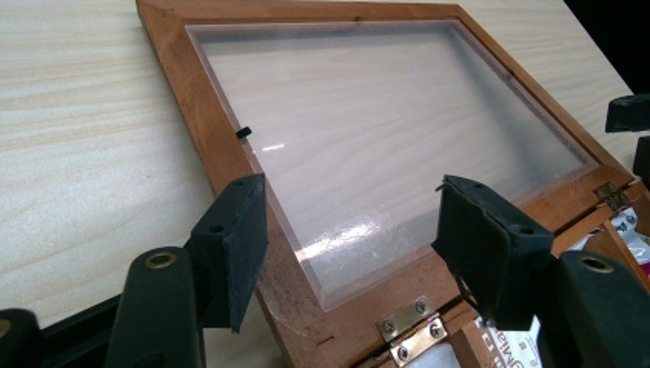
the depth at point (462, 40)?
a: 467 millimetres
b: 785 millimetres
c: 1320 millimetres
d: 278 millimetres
d

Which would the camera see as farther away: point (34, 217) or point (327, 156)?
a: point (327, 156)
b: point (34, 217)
a

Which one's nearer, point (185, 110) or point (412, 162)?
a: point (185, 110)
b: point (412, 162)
a

